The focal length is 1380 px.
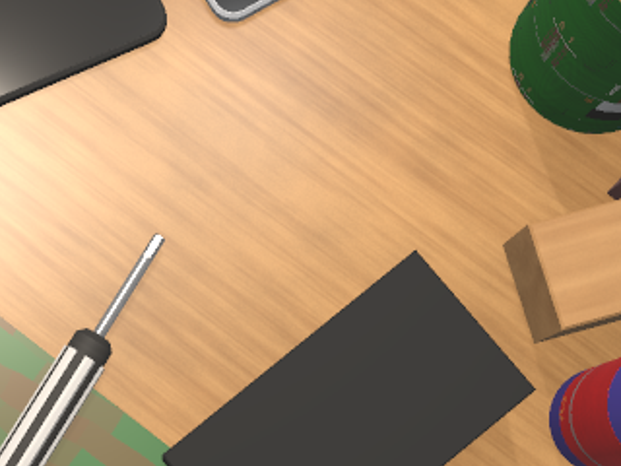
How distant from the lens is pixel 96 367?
0.527 metres

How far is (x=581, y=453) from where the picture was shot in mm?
529

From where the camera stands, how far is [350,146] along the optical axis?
57.0 centimetres

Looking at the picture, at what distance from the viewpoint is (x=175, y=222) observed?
556mm

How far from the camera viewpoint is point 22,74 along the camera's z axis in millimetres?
554

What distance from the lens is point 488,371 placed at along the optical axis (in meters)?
0.506

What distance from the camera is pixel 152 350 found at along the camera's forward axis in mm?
545
